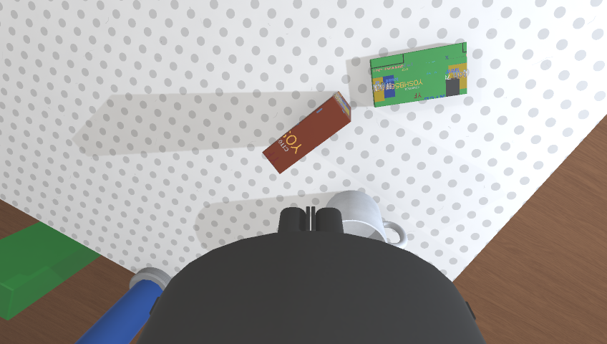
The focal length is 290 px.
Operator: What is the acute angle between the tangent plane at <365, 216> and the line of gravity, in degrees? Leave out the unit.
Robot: 1
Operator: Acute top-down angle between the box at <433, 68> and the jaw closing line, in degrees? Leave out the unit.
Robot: 9
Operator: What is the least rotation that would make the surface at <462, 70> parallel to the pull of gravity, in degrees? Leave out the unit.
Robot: 90
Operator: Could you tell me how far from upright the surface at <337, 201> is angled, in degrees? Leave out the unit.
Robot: 1
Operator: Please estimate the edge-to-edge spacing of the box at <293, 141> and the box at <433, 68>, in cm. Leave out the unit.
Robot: 3
